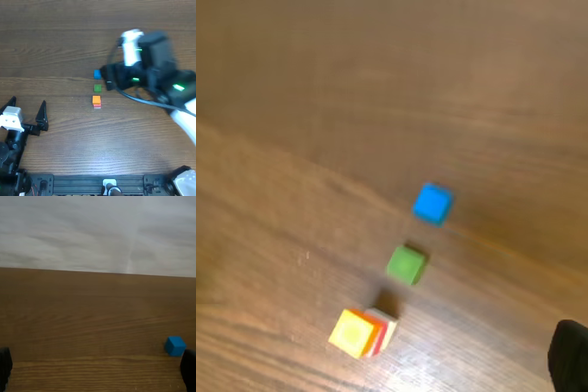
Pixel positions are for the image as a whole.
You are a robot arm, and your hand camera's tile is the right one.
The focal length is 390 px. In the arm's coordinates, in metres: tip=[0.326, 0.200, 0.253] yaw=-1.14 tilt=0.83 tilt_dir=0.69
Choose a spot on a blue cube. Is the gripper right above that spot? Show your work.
Blue cube: at (432, 203)
Going straight down, the gripper lands at: (444, 337)
Offset right in the picture ≈ -0.005 m
Offset up in the picture ≈ 0.117 m
Picture right, in the arm's axes = (cos(yaw), sin(yaw)) = (cos(-1.14), sin(-1.14)) = (0.418, -0.909)
Picture up, in the arm's axes = (-sin(yaw), cos(yaw)) = (0.909, 0.418)
Move = offset right × picture right + offset up × picture up = -0.005 × (0.418, -0.909) + 0.117 × (0.909, 0.418) = (0.104, 0.053) m
Goal = tip + move = (0.326, 0.200) + (0.104, 0.053) = (0.430, 0.253) m
Distance to move = √(0.104² + 0.053²) = 0.117 m
Lined up (within 0.02 m)? 0.117 ≥ 0.02, so no
